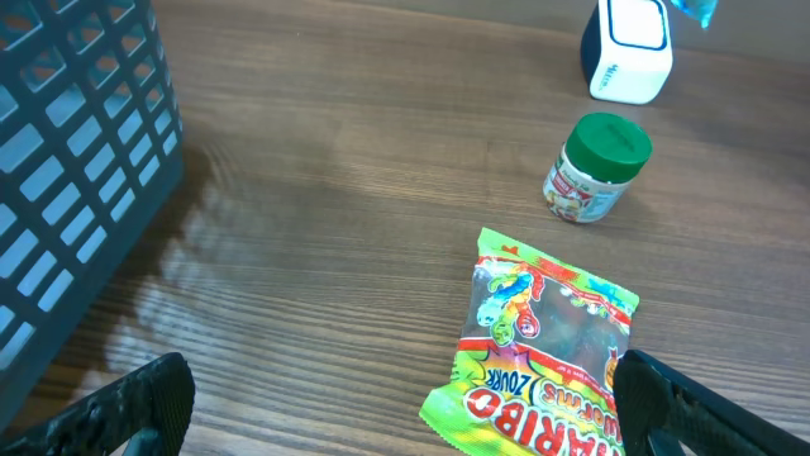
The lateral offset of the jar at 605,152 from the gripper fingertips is 16.4 cm to the right.
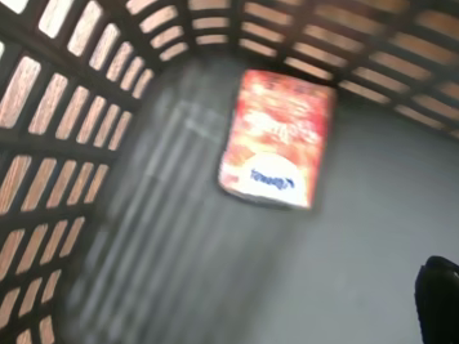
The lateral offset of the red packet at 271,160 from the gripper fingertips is 4.0 cm to the right.
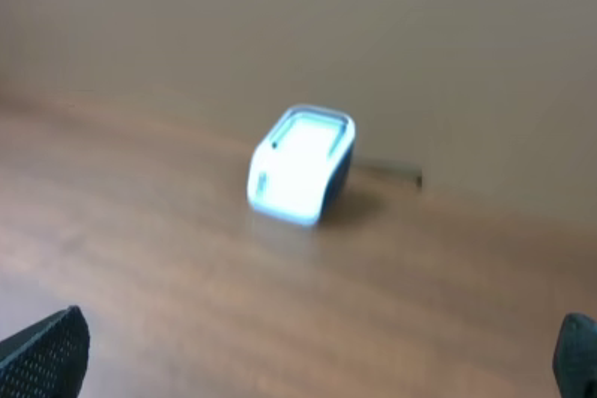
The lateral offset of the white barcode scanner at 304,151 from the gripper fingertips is 2.2 cm to the left.
